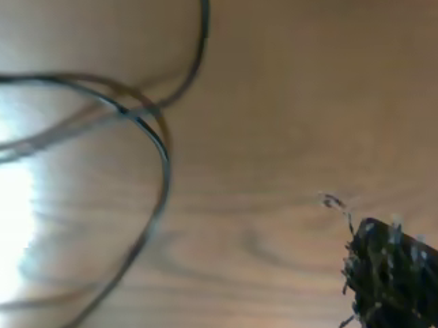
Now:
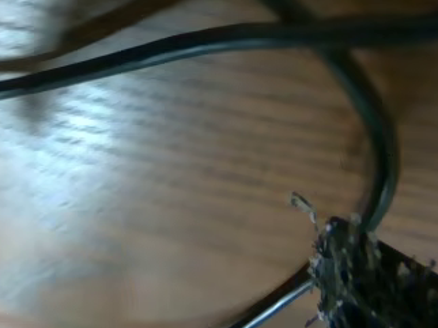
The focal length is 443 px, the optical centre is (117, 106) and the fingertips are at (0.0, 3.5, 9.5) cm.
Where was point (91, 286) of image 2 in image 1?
[45, 261]
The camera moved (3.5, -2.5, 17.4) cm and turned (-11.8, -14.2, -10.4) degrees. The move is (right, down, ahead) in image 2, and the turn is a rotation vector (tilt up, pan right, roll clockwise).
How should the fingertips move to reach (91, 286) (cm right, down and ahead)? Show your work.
In image 1: (45, 261)
Lens distortion: small
Corrected for the turn = (45, 261) rotated by (11.8, 14.2, 10.4) degrees = (139, 158)
Parallax in y = 158 − 286 = -128 px
Pixels from centre = 158 − 106 = 52 px
Depth = (focal length × move down − pixels from centre × move ahead) ÷ parallax = (443 × (-2.5) − 52 × 17.4) ÷ (-128) = (-1107.5 − 904.8) ÷ (-128) = -2012.3 ÷ (-128) = 15.7 cm
Right of the camera = (x − centre x) × depth ÷ focal length = (91 − 117) × 15.7 ÷ 443 = -0.9 cm
Down from the camera = (y − centre y) × depth ÷ focal length = (286 − 106) × 15.7 ÷ 443 = 6.4 cm
From the fingertips = (right, down, depth) − fingertips = (-0.9, 6.4, 15.7) − (0.0, 3.5, 9.5) = (-0.9, 2.9, 6.2) cm
Between the fingers? no
